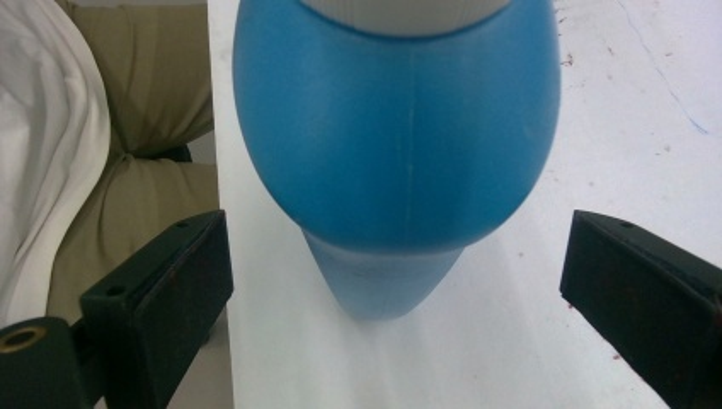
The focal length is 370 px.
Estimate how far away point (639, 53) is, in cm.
25.6
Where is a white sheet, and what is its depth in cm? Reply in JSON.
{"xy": [596, 103], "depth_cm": 24.3}
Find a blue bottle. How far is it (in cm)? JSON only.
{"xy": [395, 128], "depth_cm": 4.5}
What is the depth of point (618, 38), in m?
0.260
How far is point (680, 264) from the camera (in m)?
0.068
